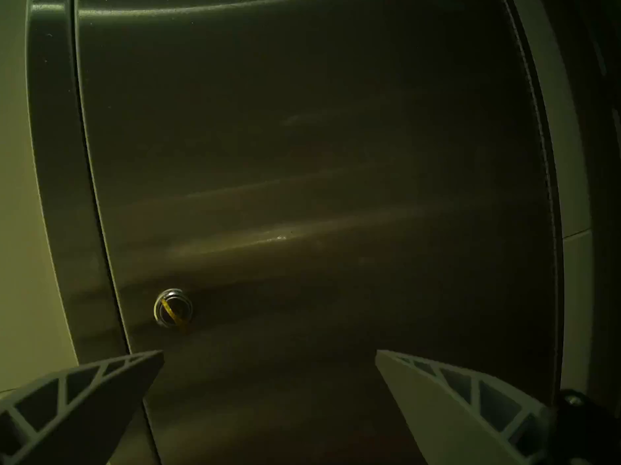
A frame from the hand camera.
Can you estimate how wide the small round lock at pixel (174, 307) actually is (inches)? Just the number.
Answer: 0.8
